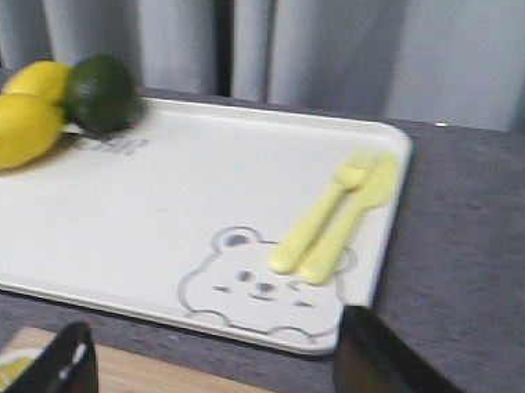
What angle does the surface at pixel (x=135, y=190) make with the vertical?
90°
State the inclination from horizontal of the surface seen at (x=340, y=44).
80°
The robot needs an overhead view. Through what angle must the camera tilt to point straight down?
53°
